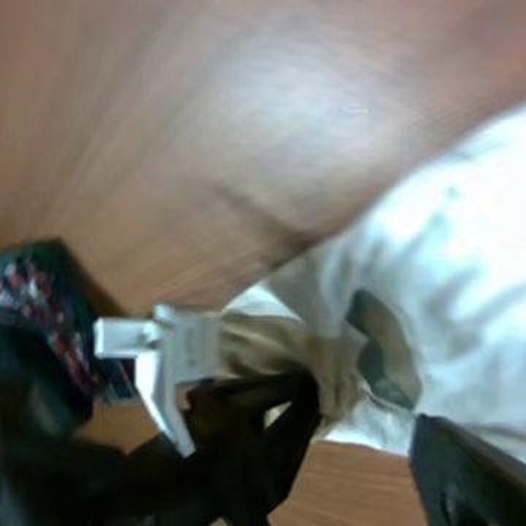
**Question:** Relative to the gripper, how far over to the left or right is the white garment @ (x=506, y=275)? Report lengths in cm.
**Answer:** 12.5cm to the right

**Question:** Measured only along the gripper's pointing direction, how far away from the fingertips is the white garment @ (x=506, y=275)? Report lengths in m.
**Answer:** ~0.113m

